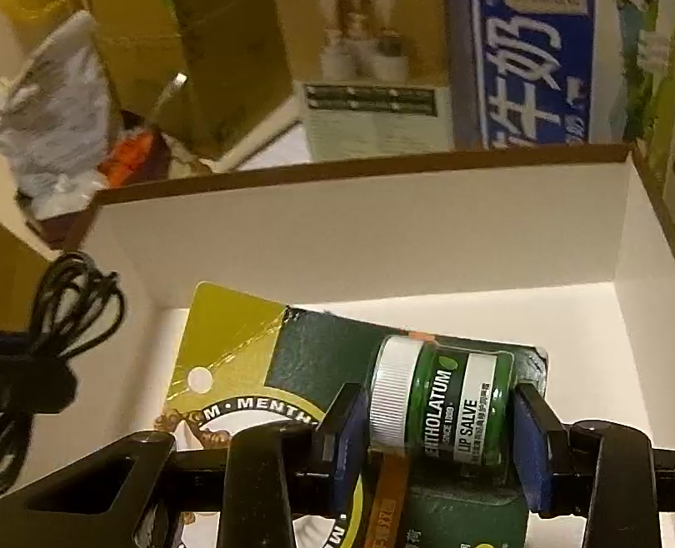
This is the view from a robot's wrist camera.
Tell me the distance from the viewpoint to point <163, 66>.
Options: 110.1 centimetres | 47.8 centimetres | 31.5 centimetres | 72.5 centimetres
110.1 centimetres
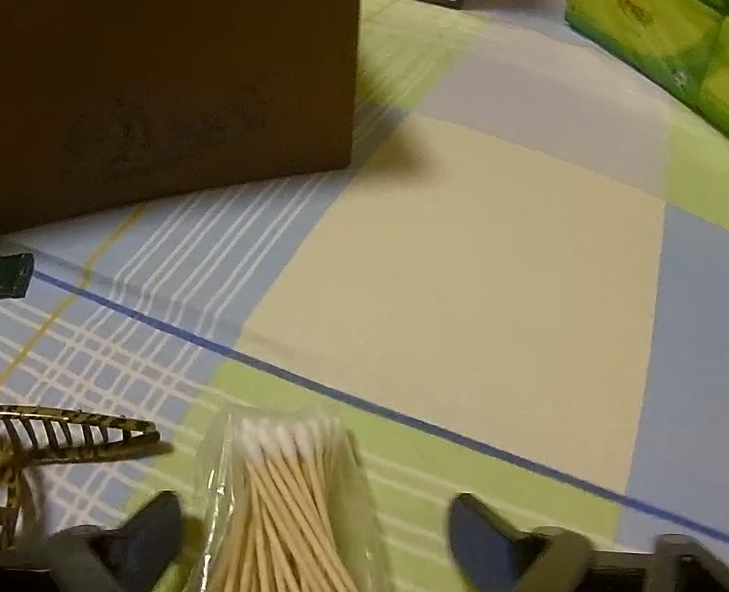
Tell me the distance from the viewpoint to point <523, 250>.
Options: 16.0 centimetres | 23.7 centimetres
23.7 centimetres
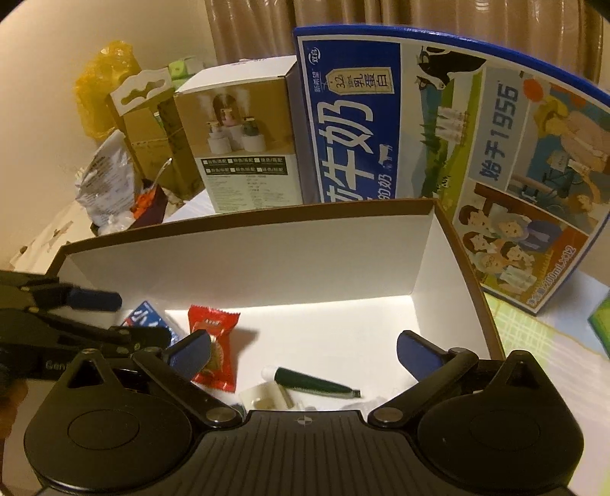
Tell me the distance from the viewpoint to point <164, 235>.
Options: 20.3 centimetres | 10.8 centimetres
20.3 centimetres
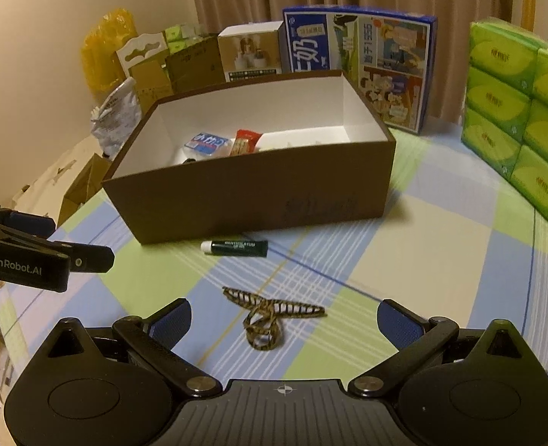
Tell me the distance from the viewpoint to point <400, 360>.
Options: 12.9 centimetres | 1.6 centimetres | 6.4 centimetres | 3.2 centimetres
6.4 centimetres
